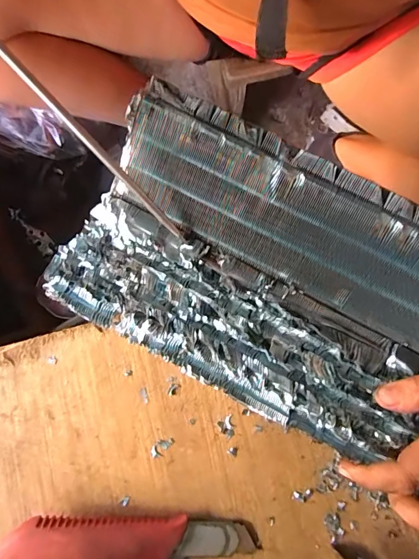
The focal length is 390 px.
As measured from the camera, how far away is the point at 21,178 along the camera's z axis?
1.896 ft

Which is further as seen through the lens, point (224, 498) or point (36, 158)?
point (36, 158)

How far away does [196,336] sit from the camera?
0.851ft

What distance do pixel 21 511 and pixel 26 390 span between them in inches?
3.01

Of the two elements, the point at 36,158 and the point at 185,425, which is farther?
the point at 36,158

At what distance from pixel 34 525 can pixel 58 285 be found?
0.490ft

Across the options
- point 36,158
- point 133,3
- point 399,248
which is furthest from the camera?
point 36,158

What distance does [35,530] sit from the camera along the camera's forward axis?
232 millimetres

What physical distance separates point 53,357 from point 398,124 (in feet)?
1.223

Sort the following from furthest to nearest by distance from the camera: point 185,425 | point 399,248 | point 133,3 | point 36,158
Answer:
point 36,158 → point 133,3 → point 185,425 → point 399,248

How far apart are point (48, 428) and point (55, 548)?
0.070 meters

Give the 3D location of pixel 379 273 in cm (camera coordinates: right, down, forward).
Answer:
(10.8, -0.4, 25.1)

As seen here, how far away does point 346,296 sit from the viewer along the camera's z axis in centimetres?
26.2

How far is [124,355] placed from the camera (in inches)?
10.96

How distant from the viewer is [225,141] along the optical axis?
0.809 feet

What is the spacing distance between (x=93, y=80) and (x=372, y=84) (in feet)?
0.916

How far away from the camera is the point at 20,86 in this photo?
0.360 m

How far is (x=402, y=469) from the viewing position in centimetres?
23.3

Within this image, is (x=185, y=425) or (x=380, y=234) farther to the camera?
(x=185, y=425)

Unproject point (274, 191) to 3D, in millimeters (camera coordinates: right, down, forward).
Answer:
(41, -56, 250)

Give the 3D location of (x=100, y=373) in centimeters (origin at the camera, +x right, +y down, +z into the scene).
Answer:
(-7.8, 6.7, 27.5)

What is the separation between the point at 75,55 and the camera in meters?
0.370

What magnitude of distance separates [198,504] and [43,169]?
1.652 ft
